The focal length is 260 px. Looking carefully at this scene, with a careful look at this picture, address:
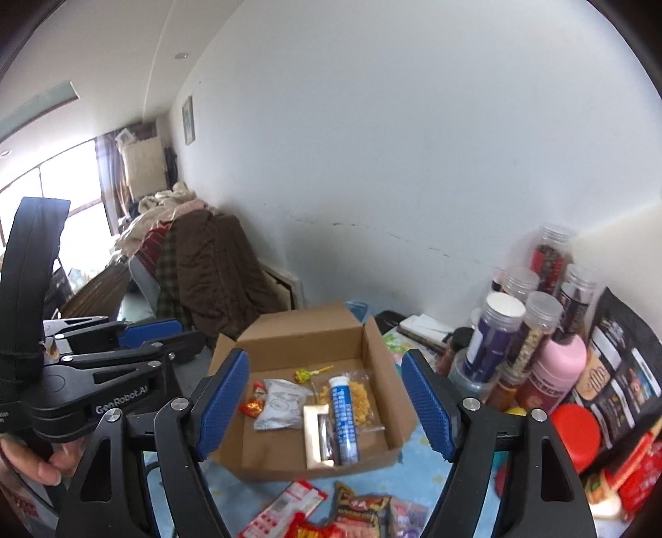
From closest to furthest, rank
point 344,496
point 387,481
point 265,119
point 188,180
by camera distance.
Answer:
1. point 344,496
2. point 387,481
3. point 265,119
4. point 188,180

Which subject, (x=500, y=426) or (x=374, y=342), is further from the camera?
(x=374, y=342)

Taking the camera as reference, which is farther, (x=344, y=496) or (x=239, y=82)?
(x=239, y=82)

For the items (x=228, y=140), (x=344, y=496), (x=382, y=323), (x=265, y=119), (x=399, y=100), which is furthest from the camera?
(x=228, y=140)

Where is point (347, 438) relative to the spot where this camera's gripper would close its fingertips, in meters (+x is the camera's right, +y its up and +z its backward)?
(0.026, -0.177, -0.175)

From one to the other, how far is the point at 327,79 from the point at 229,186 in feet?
2.896

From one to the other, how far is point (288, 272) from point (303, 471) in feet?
2.832

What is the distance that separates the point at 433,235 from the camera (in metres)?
0.500

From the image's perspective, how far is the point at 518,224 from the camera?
1.136 feet

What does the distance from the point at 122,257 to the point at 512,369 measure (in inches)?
81.10

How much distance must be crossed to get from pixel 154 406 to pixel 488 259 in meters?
0.520

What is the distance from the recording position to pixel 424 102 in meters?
0.383

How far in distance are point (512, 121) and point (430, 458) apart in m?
0.555

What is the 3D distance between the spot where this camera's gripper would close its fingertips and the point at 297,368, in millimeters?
374

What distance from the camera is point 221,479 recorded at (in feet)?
0.893

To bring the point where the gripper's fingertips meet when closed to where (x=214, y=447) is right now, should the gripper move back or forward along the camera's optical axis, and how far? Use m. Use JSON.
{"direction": "back", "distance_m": 0.060}

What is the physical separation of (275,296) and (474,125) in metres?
0.909

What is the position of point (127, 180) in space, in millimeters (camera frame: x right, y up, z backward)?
(-2200, 1123, -1999)

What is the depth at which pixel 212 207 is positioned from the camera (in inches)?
61.69

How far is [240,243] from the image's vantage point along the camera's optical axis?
898mm

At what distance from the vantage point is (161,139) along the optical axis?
7.039ft

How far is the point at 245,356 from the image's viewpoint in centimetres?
11.3

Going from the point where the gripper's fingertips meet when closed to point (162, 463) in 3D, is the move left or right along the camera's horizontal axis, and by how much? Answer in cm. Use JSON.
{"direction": "left", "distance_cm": 4.6}

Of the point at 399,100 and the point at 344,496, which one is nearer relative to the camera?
the point at 344,496

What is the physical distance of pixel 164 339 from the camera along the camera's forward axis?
140 mm

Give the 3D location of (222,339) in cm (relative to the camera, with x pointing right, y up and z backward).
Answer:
(-17.8, -9.6, -40.0)

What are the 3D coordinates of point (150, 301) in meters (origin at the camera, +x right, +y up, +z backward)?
(-0.593, -0.064, -0.705)
